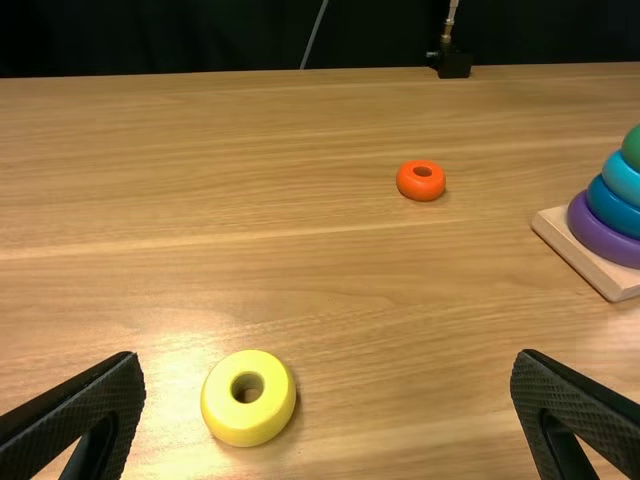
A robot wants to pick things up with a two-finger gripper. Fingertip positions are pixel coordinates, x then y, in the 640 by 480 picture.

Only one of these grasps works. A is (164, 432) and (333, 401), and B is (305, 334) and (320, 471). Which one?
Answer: A

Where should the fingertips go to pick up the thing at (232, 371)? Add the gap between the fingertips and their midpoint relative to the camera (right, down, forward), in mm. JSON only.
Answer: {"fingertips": [[182, 427], [313, 384]], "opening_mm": 70, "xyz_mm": [-38, 88, 205]}

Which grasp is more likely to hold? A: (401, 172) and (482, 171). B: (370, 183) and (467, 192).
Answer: B

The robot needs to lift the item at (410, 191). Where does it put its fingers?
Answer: [[384, 179], [454, 193]]

